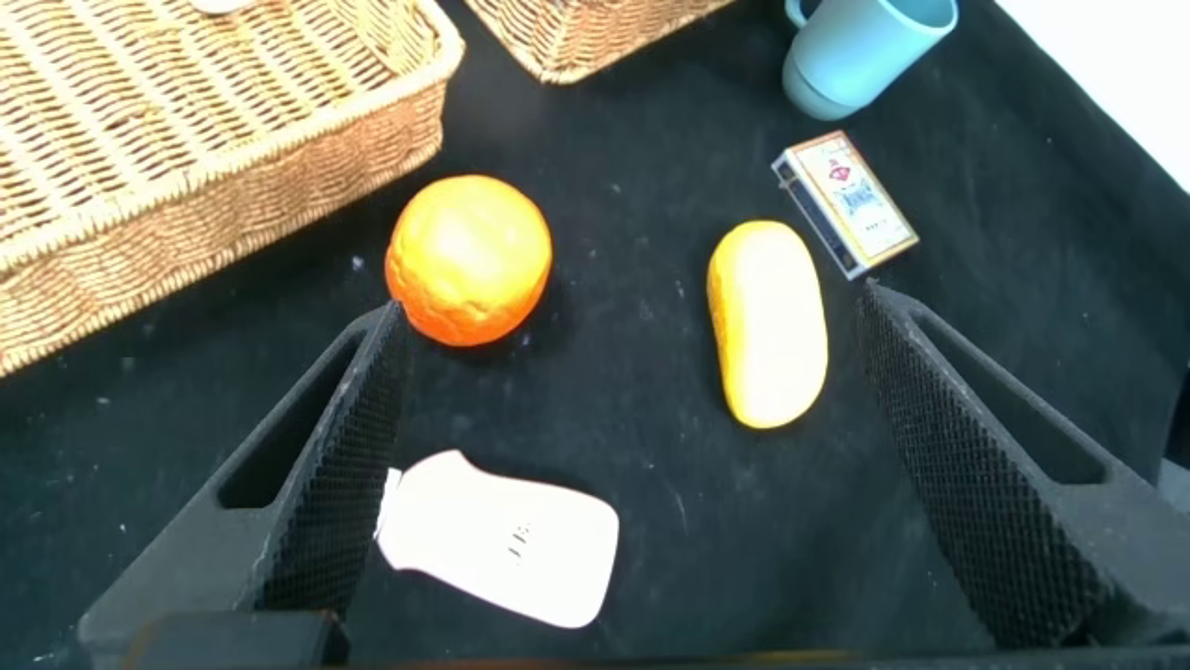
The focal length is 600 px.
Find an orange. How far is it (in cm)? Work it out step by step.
Location: (469, 257)
Endpoints: (442, 340), (495, 180)
Span in pixels = √((495 - 442)² + (340 - 180)²) = 169 px
True span ≈ 7.3 cm
Distance from the camera = focal length · true span / span in pixels = 600 · 7.3 / 169 = 25.9 cm
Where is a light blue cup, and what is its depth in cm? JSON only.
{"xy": [861, 40], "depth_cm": 39.2}
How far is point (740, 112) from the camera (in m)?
0.432
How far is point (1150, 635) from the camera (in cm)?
6.4
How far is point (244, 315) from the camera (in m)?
0.268
